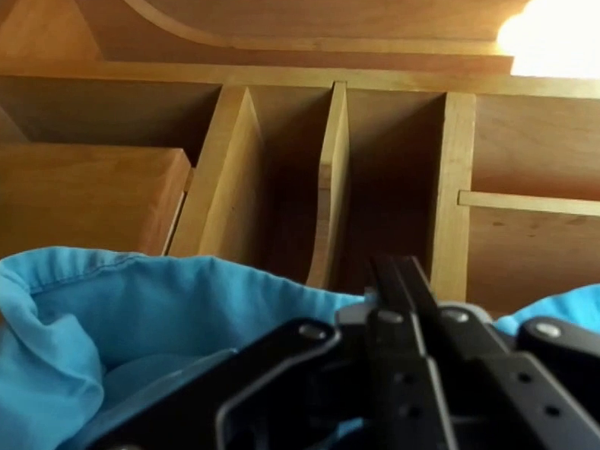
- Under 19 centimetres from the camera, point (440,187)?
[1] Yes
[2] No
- [2]
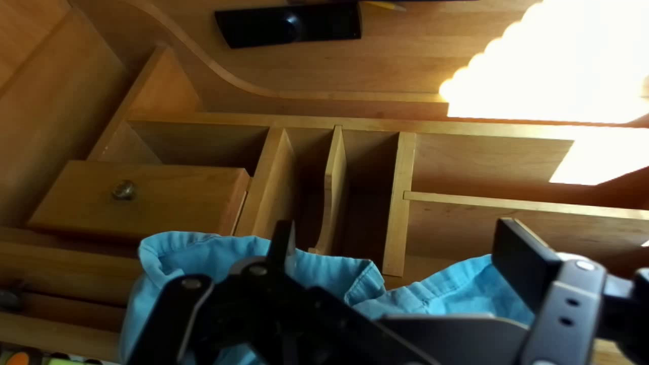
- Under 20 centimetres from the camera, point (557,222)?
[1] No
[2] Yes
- [1]
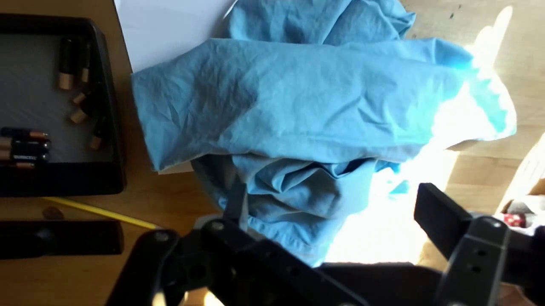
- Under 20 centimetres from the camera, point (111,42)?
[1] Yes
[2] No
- [2]
